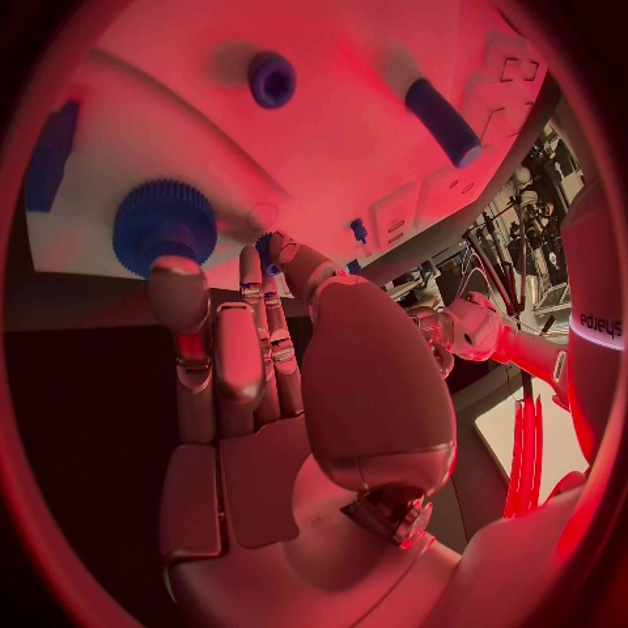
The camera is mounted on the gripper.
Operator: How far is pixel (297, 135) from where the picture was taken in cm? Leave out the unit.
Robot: 6.7
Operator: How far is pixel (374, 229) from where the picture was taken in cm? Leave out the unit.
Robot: 19.7
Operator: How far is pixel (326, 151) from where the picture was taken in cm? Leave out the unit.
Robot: 8.0
